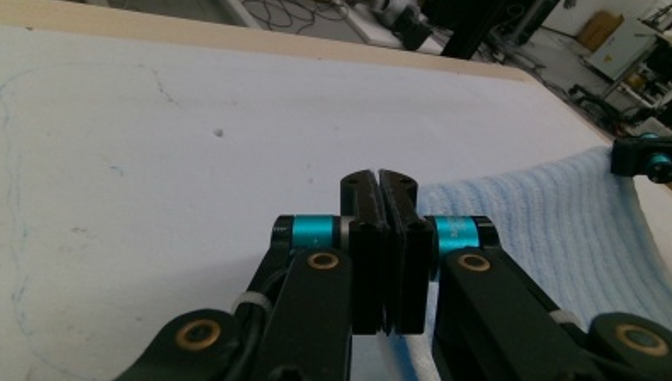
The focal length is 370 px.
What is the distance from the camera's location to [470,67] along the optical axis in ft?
1.64

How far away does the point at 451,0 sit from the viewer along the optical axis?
9.076ft

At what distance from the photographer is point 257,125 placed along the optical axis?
0.753 ft

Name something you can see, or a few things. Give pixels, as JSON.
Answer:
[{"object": "towel", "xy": [529, 218]}]

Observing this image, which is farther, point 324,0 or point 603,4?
point 603,4

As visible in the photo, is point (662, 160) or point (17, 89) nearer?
point (17, 89)

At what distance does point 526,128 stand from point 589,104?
3375mm

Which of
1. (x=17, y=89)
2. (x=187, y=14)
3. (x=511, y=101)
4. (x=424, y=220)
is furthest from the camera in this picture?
(x=187, y=14)

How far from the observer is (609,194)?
255mm

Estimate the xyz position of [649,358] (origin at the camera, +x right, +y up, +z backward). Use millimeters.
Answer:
(43, -23, -51)

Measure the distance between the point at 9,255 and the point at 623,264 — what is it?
1.069 ft

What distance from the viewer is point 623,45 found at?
138.31 inches

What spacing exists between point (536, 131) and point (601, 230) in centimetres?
19.6

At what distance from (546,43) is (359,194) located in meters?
4.78

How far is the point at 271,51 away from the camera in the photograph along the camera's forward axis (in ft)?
1.00

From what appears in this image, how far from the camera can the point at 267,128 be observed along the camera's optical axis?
23.2 cm

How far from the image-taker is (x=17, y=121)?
166mm

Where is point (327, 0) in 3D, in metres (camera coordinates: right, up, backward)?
(-0.055, 1.218, -2.344)
